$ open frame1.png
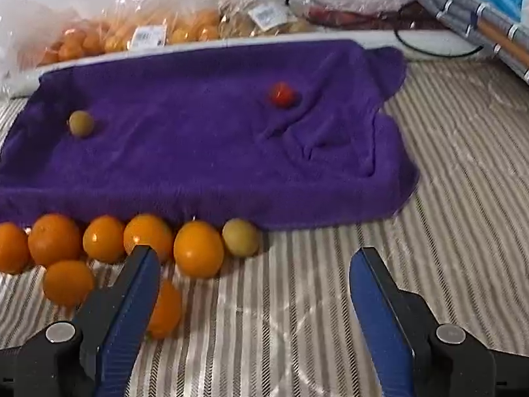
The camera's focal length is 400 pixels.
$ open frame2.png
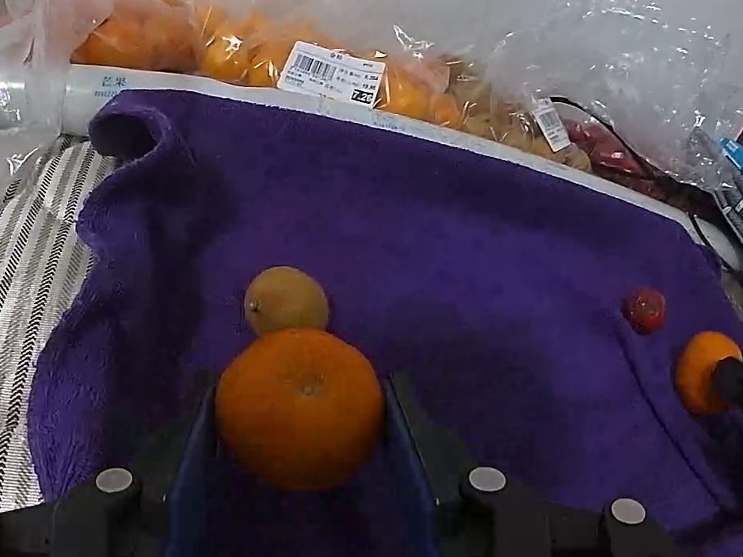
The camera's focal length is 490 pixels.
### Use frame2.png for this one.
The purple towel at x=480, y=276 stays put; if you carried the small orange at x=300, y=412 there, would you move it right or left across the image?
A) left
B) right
B)

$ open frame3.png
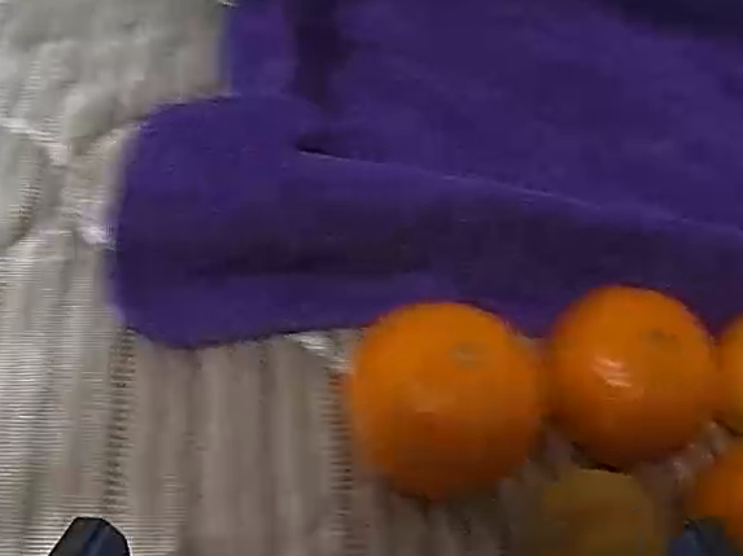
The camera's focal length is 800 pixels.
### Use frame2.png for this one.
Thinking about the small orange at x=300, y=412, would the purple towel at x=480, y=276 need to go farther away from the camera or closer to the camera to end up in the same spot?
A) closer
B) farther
A)

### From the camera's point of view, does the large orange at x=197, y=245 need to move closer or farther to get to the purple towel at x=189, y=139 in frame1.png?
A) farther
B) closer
A)

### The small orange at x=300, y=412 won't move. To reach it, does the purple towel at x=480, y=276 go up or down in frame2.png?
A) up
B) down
B)

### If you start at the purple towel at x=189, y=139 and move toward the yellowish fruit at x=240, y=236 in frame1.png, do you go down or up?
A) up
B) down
B)

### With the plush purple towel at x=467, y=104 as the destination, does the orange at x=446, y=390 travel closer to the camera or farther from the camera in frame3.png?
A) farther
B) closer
A)

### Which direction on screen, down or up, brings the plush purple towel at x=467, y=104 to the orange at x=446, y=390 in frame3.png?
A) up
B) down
B)

